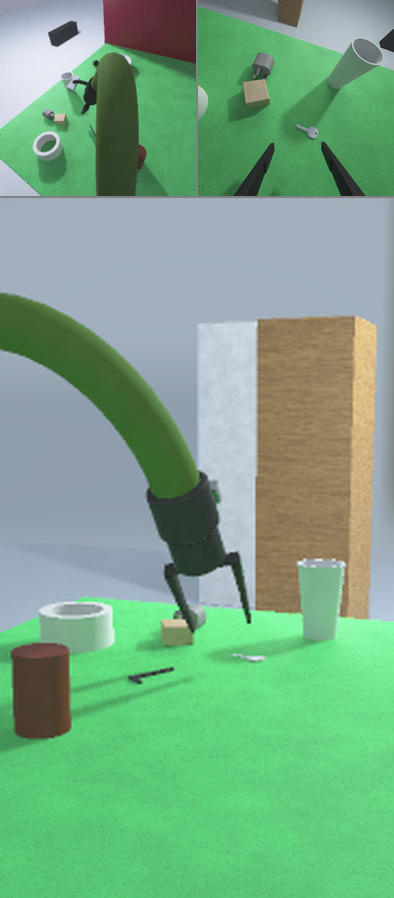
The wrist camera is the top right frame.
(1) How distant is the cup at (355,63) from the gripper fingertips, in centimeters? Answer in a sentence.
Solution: The distance from the fingertips to the cup at (355,63) is 17.0 cm.
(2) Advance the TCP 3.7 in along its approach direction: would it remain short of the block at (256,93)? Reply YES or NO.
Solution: NO
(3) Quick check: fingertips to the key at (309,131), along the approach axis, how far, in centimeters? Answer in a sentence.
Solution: Projected onto the approach axis, the distance from the fingertips to the key at (309,131) comes to 5.7 cm.
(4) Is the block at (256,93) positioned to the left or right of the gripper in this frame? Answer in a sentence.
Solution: With the gripper as reference, the block at (256,93) sits to the left.
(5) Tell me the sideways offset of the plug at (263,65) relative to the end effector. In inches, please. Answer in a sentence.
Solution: The off-center distance of the plug at (263,65) from the gripper centerline is 2.8 in left.
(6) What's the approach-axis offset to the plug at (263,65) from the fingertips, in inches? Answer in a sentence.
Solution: In the pointing direction, the distance still to close between the jaws and the plug at (263,65) is 2.7 in.
